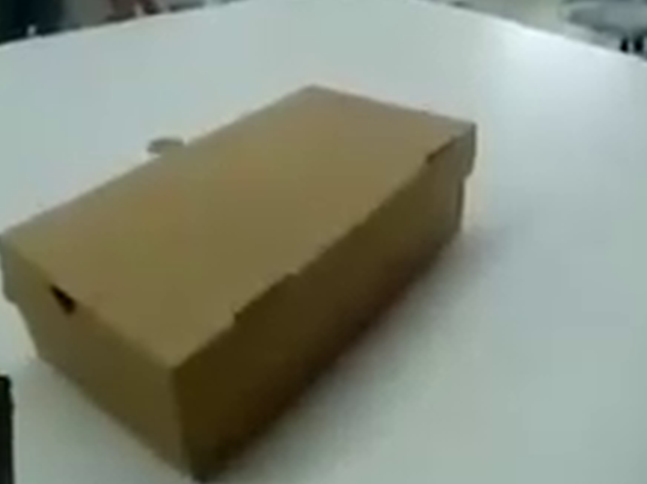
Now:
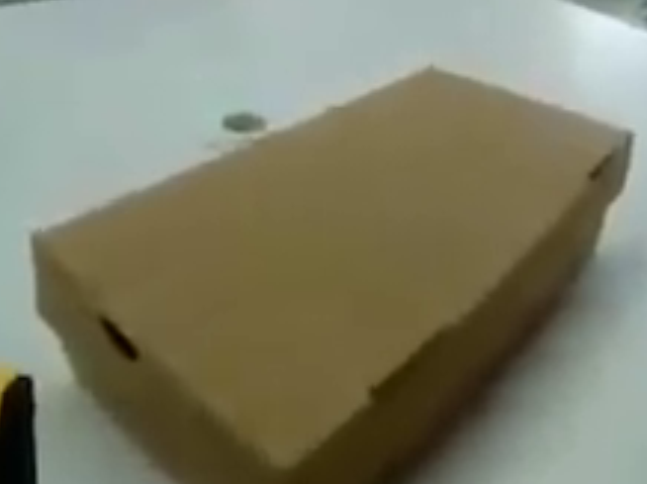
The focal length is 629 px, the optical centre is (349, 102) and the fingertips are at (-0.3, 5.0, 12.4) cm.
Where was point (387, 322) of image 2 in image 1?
[252, 268]
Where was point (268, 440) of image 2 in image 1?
[161, 347]
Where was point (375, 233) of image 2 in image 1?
[250, 211]
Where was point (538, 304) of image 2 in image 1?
[401, 263]
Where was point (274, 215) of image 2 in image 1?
[177, 205]
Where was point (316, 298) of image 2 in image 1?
[203, 258]
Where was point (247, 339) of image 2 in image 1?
[152, 288]
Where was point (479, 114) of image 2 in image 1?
[345, 118]
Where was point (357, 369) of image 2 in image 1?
[227, 300]
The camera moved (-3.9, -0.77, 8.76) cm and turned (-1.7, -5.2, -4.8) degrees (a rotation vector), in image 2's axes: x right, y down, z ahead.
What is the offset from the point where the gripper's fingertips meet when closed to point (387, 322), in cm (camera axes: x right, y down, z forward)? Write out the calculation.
In image 1: (252, 268)
Lens distortion: too large to triangulate
Estimated depth ~ 20.8 cm
Right of the camera ~ 1.3 cm
Down from the camera ~ 7.6 cm
From the fingertips = (right, down, depth) - fingertips = (1.3, 7.6, 20.8) - (-0.3, 5.0, 12.4) = (1.6, 2.6, 8.4) cm
If I closed now, would that point be between the fingertips? no
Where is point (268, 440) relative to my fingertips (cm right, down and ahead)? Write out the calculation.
In image 1: (161, 347)
Lens distortion: too large to triangulate
Estimated depth ~ 15.9 cm
Right of the camera ~ -2.3 cm
Down from the camera ~ 9.6 cm
From the fingertips = (right, down, depth) - fingertips = (-2.3, 9.6, 15.9) - (-0.3, 5.0, 12.4) = (-2.0, 4.6, 3.5) cm
If I closed now, would that point be between the fingertips? no
